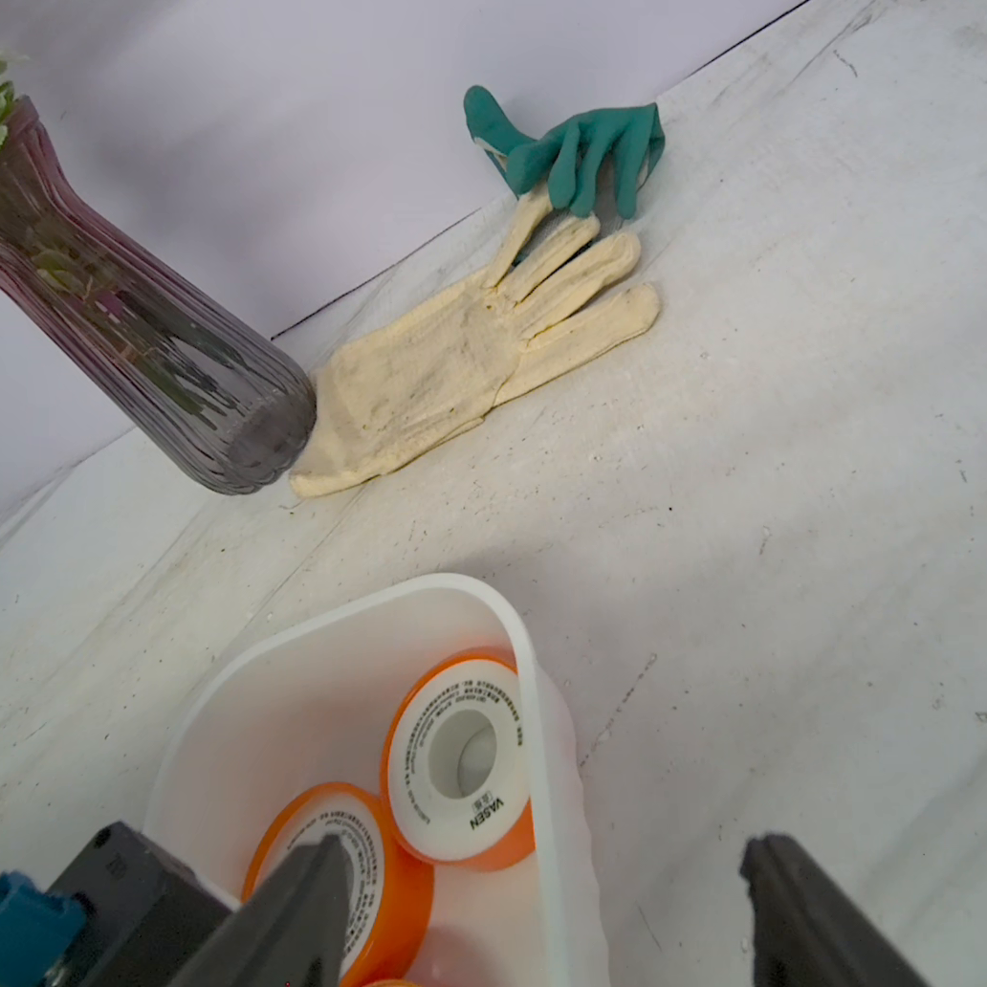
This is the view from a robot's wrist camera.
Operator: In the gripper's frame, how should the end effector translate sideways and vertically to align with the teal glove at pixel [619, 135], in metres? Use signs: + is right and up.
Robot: [0.049, 0.102]
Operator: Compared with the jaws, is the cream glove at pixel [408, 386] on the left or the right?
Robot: left
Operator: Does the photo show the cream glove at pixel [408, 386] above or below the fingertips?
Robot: above
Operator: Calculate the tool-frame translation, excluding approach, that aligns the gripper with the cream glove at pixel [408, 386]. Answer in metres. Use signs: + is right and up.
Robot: [-0.086, -0.035]
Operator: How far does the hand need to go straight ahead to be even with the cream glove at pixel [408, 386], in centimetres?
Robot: 34.8
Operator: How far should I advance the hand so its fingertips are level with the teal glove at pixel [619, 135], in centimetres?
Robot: 39.1
